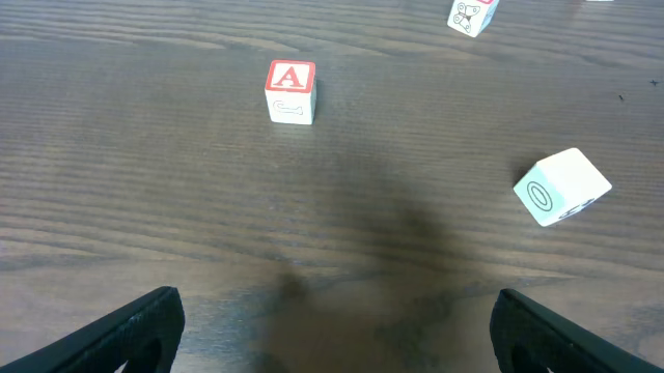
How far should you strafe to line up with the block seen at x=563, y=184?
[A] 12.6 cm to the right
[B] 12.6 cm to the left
A
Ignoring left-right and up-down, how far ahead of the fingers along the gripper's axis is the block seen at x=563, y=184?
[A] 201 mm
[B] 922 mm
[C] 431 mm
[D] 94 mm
D
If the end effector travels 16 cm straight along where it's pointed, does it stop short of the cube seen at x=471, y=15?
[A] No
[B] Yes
B
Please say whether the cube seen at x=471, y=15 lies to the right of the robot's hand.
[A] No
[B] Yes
B
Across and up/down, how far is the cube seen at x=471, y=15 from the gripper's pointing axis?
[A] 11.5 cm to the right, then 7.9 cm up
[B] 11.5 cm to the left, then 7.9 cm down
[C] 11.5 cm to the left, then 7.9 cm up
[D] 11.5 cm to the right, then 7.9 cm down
A
